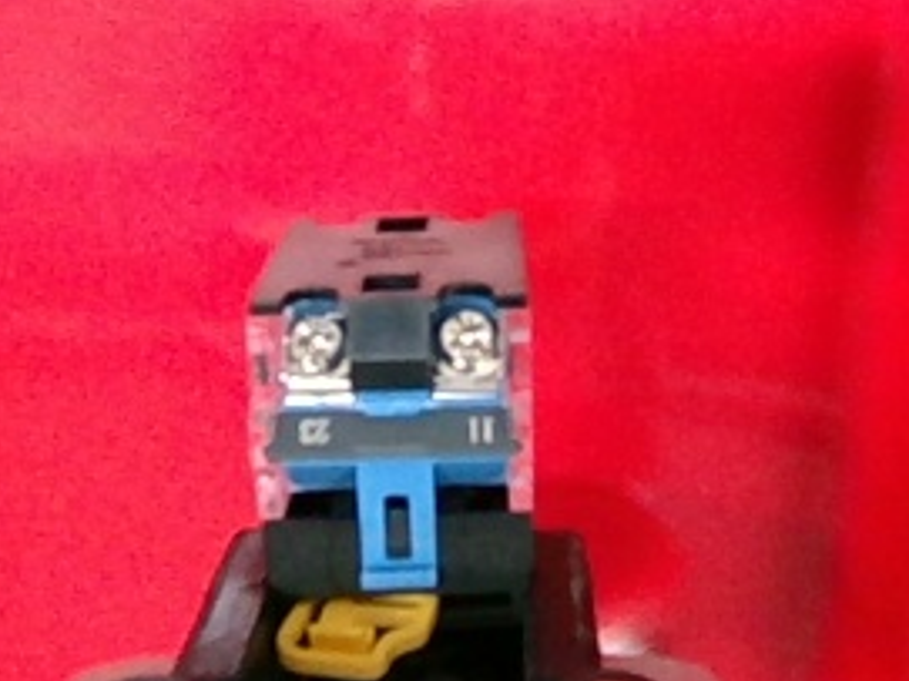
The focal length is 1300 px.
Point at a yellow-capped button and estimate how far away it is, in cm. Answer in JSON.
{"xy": [353, 642], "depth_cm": 13.5}
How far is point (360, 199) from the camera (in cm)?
22.8
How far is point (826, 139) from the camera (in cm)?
22.0
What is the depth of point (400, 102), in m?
0.222
